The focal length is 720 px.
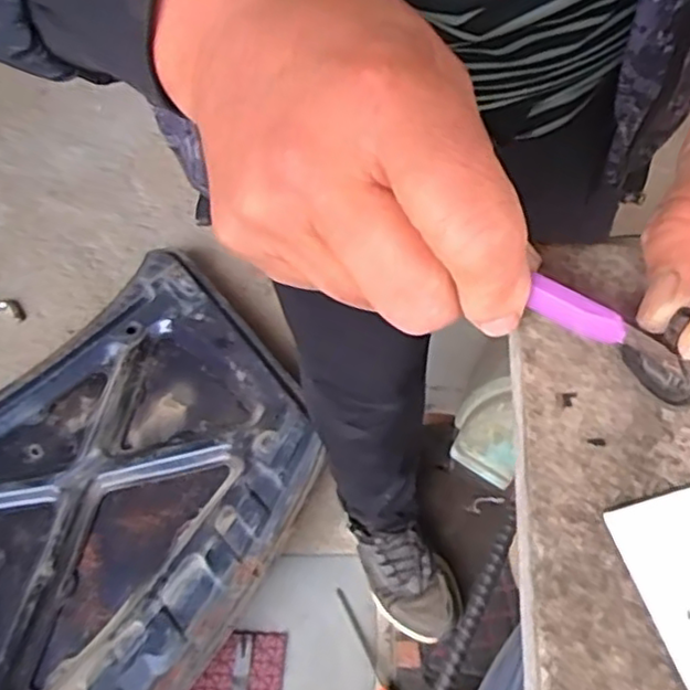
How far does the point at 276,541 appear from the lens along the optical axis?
1088 millimetres

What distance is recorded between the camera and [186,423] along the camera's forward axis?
1285 mm

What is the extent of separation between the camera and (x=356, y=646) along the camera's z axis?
107.9cm

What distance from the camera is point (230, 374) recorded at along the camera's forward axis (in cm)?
130.8

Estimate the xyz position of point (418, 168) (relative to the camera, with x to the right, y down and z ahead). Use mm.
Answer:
(18, -43, 172)

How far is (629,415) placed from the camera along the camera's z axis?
0.197 metres

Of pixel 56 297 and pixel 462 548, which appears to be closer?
pixel 462 548

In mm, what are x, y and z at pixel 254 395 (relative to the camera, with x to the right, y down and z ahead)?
(-156, 85, 1268)

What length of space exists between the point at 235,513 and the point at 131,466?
21.2cm

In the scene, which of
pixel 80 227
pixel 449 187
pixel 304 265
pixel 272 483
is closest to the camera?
pixel 449 187

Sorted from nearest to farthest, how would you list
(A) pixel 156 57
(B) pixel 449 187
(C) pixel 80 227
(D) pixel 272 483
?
(B) pixel 449 187 < (A) pixel 156 57 < (D) pixel 272 483 < (C) pixel 80 227

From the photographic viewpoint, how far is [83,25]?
25.2cm

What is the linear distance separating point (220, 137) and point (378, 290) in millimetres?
67

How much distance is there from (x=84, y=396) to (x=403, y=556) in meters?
0.655

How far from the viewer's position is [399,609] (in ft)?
3.503

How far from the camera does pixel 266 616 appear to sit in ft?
3.623

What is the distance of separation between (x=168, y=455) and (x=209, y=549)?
0.201 metres

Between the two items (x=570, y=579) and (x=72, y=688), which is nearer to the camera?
(x=570, y=579)

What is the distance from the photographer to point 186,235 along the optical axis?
1721mm

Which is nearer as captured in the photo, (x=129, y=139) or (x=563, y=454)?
(x=563, y=454)

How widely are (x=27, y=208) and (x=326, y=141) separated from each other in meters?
1.776

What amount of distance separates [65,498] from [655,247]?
3.836 ft

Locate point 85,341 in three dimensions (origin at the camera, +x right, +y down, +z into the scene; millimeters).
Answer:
(-498, -10, 1411)
